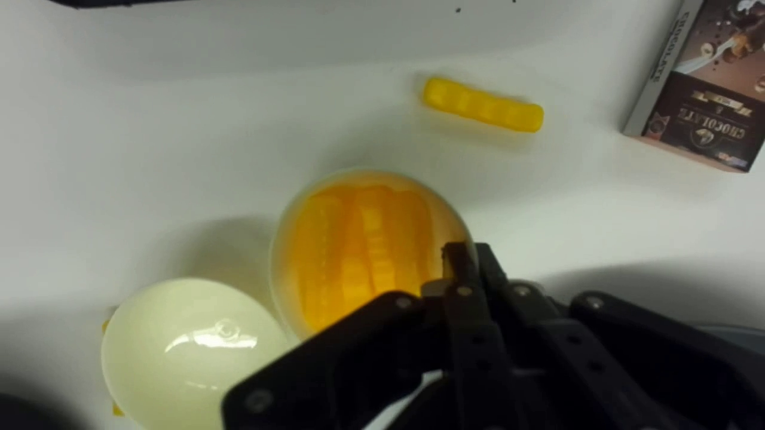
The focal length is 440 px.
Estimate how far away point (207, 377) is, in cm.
21.2
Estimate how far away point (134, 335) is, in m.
0.194
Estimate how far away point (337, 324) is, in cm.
11.2
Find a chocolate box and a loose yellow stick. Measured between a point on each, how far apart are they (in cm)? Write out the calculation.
Chocolate box: pixel (705, 90), depth: about 17.4 cm
Loose yellow stick: pixel (483, 105), depth: about 18.5 cm
Offset in the image plane: about 8.5 cm
Depth offset = 18.5 - 17.4 = 1.1 cm
Total distance = sqrt(offset in the image plane^2 + depth offset^2) = sqrt(8.5^2 + 1.1^2) = 8.6 cm
